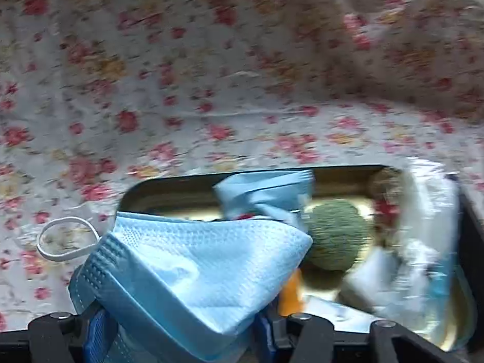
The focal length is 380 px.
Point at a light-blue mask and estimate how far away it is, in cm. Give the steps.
Location: (279, 195)
Opposite edges: (214, 186), (308, 200)
Size in pixels = sqrt((308 - 214)^2 + (200 - 186)^2) = 95 px
Physical size: about 8.1 cm
Distance from the camera = focal length * physical size / size in pixels = 380 * 8.1 / 95 = 32.4 cm
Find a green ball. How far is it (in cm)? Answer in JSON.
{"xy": [336, 224], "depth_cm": 29.6}
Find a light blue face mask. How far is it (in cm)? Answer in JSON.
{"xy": [184, 287], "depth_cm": 11.8}
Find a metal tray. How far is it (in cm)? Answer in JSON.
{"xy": [187, 197], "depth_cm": 36.1}
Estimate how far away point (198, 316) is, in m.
0.11
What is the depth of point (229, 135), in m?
0.44
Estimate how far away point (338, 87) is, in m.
0.48
